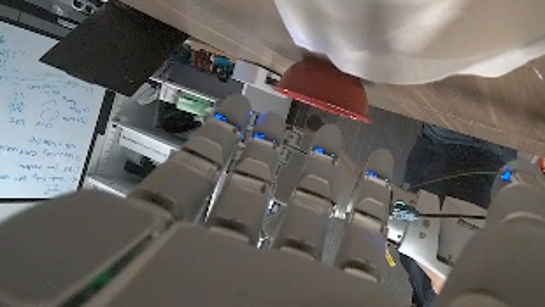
the surface at 488,93 depth value = 0.36 meters.
the surface at 214,78 depth value = 2.30 meters.
the surface at 35,141 depth value = 2.08 meters.
the surface at 63,179 depth value = 2.20 meters.
the surface at 32,74 depth value = 2.00 meters.
the surface at 13,171 depth value = 2.05 meters.
viewer distance to the surface at 183,123 = 2.38 meters.
the surface at 63,179 / the surface at 35,141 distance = 0.22 meters.
